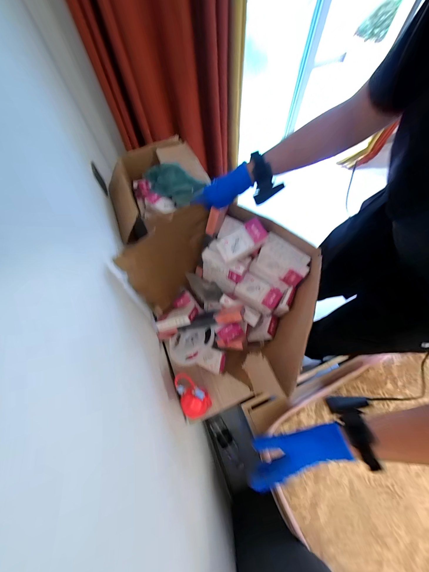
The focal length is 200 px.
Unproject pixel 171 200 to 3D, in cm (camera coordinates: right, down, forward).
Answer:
(-14.8, -29.5, 68.7)

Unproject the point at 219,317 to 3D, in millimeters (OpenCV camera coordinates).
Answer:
(13, 88, 557)

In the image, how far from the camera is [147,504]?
571 millimetres

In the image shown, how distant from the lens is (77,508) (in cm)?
52.8

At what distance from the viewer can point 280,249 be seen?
0.507 metres

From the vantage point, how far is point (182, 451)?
0.704 m

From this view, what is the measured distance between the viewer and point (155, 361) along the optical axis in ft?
4.130

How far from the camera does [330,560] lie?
488 mm

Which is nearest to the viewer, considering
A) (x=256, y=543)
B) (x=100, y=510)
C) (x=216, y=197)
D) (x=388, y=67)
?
(x=388, y=67)

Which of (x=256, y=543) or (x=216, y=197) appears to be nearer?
(x=216, y=197)

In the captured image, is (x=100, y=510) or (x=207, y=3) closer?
(x=100, y=510)

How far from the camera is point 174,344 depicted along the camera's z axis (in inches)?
25.23

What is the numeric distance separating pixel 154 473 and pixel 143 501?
68mm

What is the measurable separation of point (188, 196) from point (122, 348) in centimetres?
108.4

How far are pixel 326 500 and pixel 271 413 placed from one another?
0.790 feet

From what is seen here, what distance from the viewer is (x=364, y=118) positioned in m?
0.325

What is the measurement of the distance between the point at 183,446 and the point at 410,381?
32.11 inches

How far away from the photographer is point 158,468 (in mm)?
655

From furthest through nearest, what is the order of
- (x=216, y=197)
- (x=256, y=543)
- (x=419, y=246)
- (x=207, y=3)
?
(x=207, y=3) > (x=256, y=543) > (x=216, y=197) > (x=419, y=246)

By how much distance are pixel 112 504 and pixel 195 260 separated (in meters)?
0.730

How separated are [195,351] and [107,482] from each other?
0.472 m

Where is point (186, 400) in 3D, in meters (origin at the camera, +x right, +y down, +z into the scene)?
(-0.064, 0.263, 0.457)

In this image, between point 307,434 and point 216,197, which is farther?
point 216,197
